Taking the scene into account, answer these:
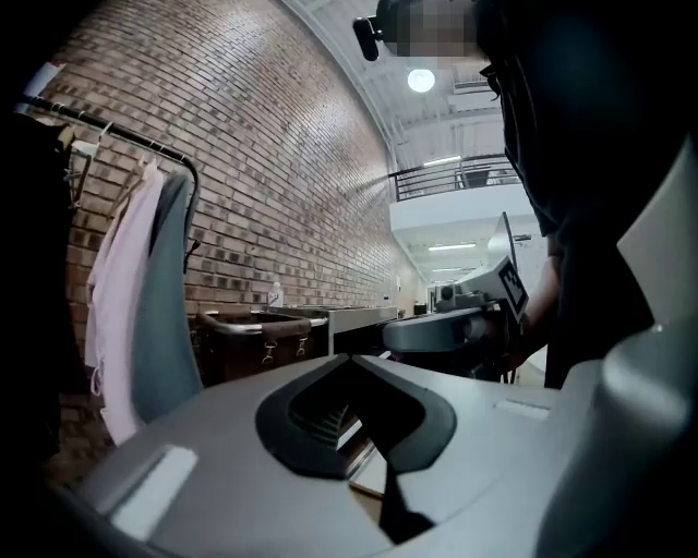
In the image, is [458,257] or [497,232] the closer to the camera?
[497,232]

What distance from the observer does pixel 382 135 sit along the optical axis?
340.4 centimetres

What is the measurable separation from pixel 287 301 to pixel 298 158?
1.03 meters

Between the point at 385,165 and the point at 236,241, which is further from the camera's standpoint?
the point at 385,165

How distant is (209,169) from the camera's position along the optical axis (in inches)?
21.13

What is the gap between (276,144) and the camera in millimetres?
856

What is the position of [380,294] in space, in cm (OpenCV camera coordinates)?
(45.5, 25.4, 235.7)

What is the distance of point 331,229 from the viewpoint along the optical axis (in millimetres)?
1362

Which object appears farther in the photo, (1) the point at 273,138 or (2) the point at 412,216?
(2) the point at 412,216

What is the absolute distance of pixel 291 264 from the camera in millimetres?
983

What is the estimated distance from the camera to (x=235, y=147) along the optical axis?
0.62 metres

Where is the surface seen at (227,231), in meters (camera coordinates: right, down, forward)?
(-0.559, -0.212, 0.644)

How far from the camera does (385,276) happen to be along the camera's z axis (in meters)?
2.62

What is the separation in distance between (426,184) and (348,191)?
235.9 centimetres

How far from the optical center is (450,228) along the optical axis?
2.77 metres

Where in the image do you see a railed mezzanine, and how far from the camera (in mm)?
(452, 176), 2679 mm

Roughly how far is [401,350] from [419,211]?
3246mm

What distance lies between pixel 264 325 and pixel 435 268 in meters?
5.77
